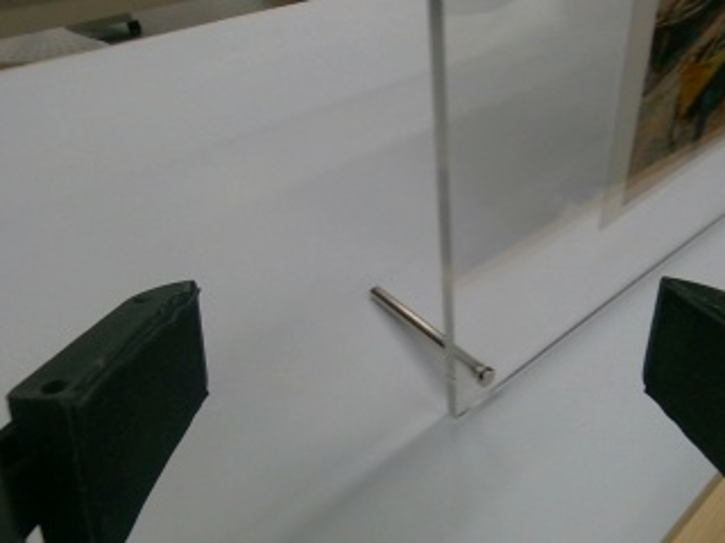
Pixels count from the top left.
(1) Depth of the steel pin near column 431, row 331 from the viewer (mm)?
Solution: 210 millimetres
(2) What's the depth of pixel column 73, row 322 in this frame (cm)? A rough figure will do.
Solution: 22 centimetres
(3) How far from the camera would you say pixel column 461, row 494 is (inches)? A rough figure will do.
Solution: 7 inches
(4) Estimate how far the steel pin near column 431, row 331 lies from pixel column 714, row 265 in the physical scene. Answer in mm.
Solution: 152 millimetres
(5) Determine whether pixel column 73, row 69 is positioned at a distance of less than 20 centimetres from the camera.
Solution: nope
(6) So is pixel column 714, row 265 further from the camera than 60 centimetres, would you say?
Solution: nope
